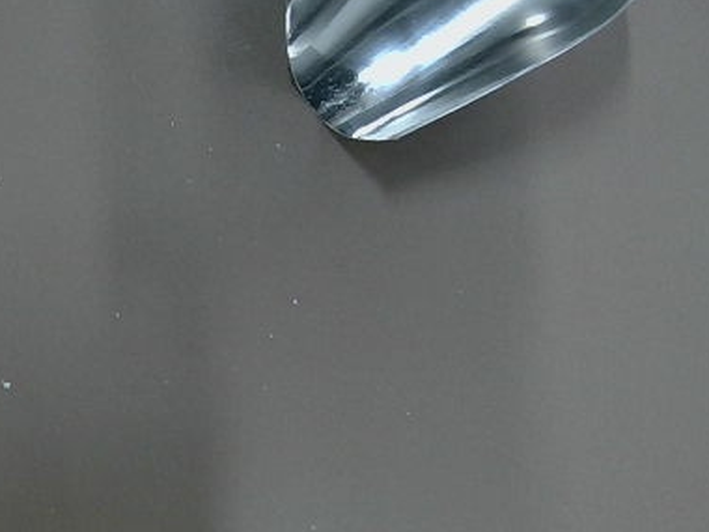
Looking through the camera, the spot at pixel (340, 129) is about 337 millimeters away.
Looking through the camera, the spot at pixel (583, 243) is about 347 millimeters away.
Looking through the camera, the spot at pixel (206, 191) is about 340 millimeters away.
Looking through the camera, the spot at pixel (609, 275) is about 346 millimeters away.
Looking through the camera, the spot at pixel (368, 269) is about 341 millimeters away.
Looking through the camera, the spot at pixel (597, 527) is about 338 millimeters away.
